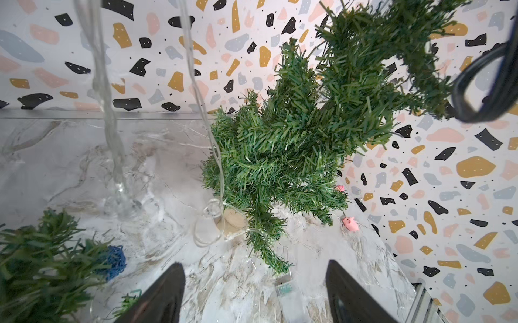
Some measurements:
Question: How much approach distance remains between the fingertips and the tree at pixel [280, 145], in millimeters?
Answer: 147 millimeters

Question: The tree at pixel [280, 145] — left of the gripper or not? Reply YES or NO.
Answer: NO

